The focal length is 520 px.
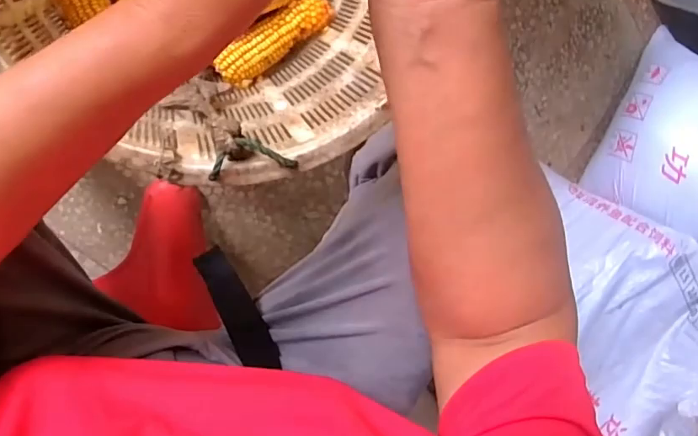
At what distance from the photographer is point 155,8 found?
0.18 metres

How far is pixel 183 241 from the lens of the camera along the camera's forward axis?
621 mm

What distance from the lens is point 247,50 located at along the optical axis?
545mm

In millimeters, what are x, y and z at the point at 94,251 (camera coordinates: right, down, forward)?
(-383, 61, 722)

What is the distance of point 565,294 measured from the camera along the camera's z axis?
29.5cm

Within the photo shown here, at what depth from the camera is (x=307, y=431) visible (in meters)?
0.26

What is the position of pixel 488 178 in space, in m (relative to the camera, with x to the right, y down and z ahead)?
(0.069, -0.017, 0.247)

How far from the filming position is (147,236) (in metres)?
0.61

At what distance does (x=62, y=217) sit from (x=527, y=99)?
0.83 meters

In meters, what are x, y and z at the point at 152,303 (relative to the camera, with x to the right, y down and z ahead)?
(-0.205, 0.096, 0.521)

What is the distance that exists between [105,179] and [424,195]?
1.879 ft

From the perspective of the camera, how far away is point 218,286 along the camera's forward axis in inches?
18.51

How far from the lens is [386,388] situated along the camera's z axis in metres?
0.38

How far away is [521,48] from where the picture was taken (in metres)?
0.86
